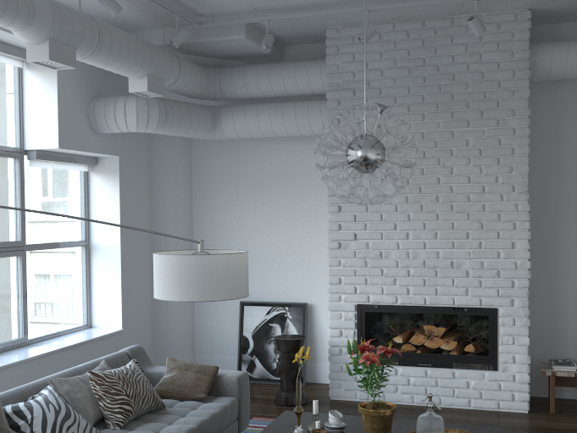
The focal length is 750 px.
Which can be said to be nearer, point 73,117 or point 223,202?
point 73,117

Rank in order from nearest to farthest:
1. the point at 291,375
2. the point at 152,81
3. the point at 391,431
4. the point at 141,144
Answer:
the point at 391,431
the point at 152,81
the point at 291,375
the point at 141,144

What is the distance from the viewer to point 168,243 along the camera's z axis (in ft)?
24.1

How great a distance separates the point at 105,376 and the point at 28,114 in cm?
256

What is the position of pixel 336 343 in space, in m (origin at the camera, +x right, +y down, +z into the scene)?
(0.42, 1.10, 6.49)

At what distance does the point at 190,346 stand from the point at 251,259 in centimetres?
108

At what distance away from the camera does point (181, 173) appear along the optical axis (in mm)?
7405

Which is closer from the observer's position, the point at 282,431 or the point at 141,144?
the point at 282,431

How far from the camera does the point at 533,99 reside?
658 centimetres

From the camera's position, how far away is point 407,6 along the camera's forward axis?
18.4 ft

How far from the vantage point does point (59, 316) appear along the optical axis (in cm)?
3911

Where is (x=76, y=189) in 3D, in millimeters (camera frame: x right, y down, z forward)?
(-11517, -1471, 40656)

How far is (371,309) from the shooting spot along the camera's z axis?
21.0 feet

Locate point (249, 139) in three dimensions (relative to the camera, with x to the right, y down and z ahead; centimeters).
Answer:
(-38, -75, 734)

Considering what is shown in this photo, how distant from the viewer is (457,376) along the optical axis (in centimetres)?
621

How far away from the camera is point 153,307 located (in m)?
7.34

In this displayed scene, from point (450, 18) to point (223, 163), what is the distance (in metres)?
2.56

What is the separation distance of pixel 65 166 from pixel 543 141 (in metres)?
4.13

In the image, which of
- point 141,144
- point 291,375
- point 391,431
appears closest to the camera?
point 391,431

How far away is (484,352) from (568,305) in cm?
95

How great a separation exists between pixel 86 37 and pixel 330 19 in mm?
2186

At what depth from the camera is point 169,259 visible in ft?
10.5

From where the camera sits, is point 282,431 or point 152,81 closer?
point 282,431
